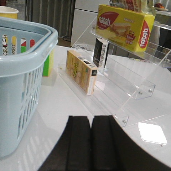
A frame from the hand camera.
The distance between the lens and the yellow nabati box at (126, 26) is eighteen inches.
The distance separating the yellow nabati box at (126, 26) and the point at (37, 88) is roughly eleven inches.
By my estimate, the point at (167, 98) is twenty-two inches from the camera.
Given the point at (8, 139) and the point at (59, 84), the farther one from the lens is the point at (59, 84).
Measured from the camera, the point at (9, 148) is eleven inches away.
When the point at (37, 88) and the point at (123, 149) are compared by distance to the camera, the closer is the point at (123, 149).
The estimated depth of the point at (105, 55) from the camera is nineteen inches.
